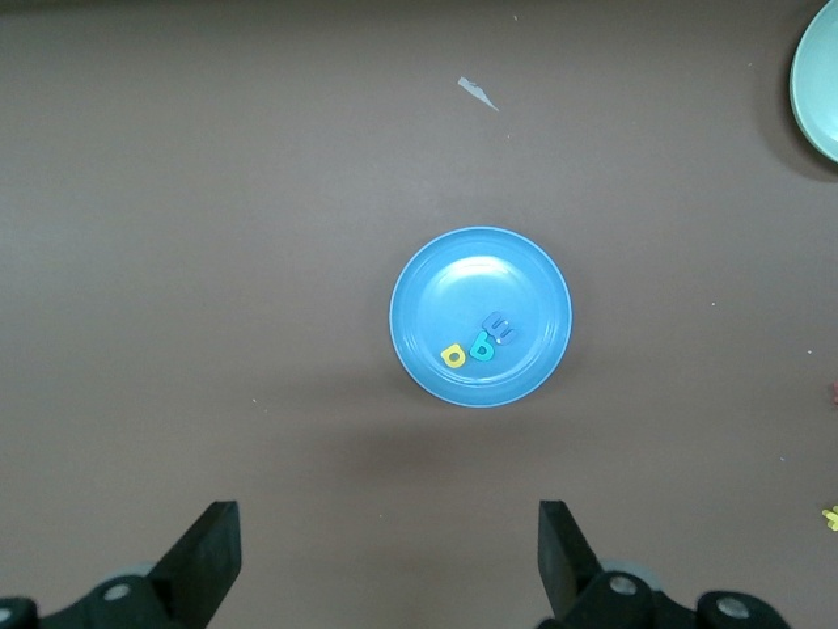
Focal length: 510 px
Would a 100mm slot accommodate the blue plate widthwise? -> no
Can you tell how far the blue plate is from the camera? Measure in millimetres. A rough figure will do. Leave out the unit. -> 566
